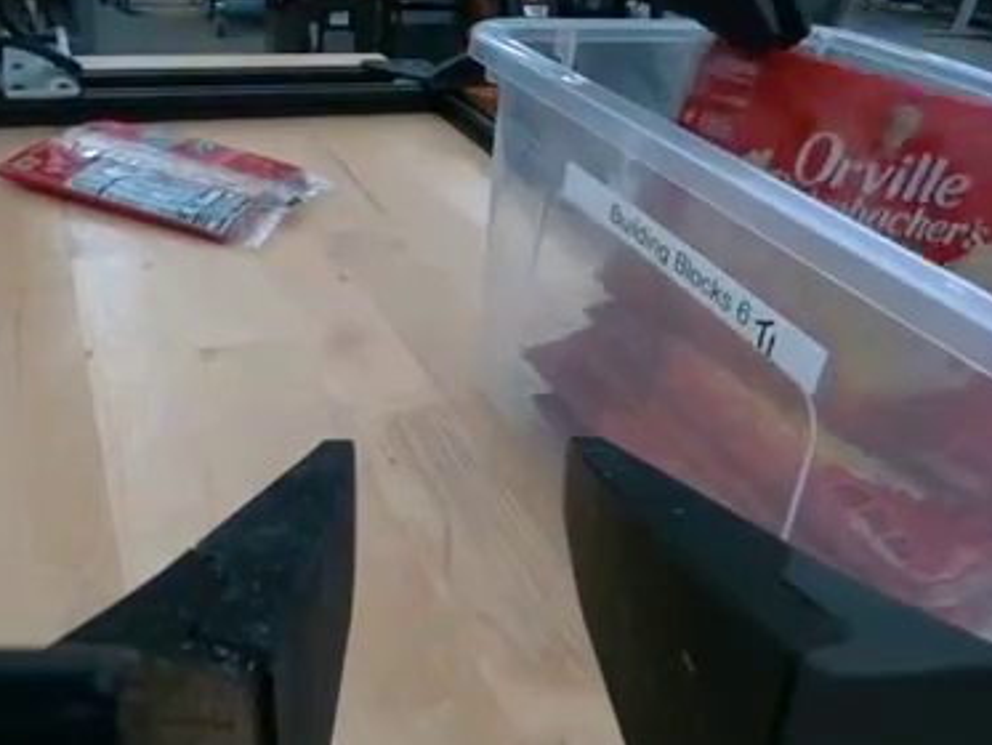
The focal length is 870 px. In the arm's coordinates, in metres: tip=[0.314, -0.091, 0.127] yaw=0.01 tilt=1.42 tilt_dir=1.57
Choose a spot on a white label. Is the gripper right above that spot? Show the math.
White label: at (703, 280)
Spot straight below the gripper: below the image
Gap right in the image ≈ 0.075 m
Gap up in the image ≈ 0.112 m
Image right, in the arm's axes = (cos(yaw), sin(yaw)) = (cos(0.01), sin(0.01)) = (1.000, 0.010)
Image up, in the arm's axes = (-sin(yaw), cos(yaw)) = (-0.010, 1.000)
Move = gap right · image right + gap up · image up = 0.075 · (1.000, 0.010) + 0.112 · (-0.010, 1.000) = (0.074, 0.113) m
Goal = tip + move = (0.314, -0.091) + (0.074, 0.113) = (0.388, 0.022) m
Distance to move = √(0.074² + 0.113²) = 0.135 m
Lined up (within 0.02 m)? 0.135 ≥ 0.02, so no
